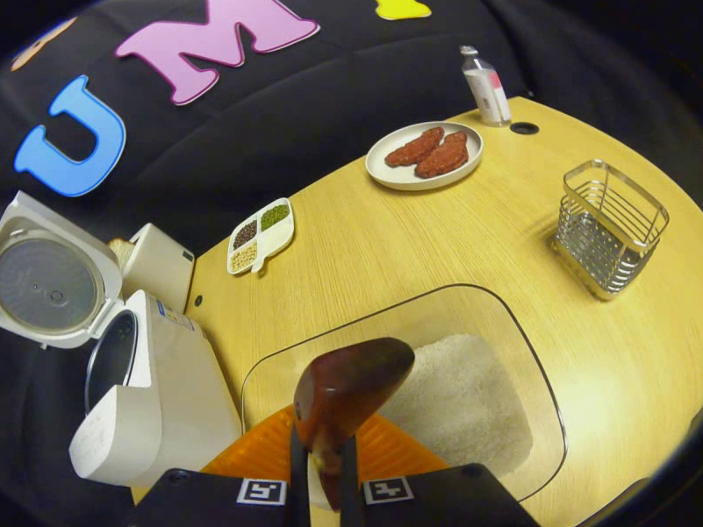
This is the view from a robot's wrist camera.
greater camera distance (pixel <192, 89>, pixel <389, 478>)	pixel <192, 89>
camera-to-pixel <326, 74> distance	46.7 cm
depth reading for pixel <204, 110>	43.2 cm
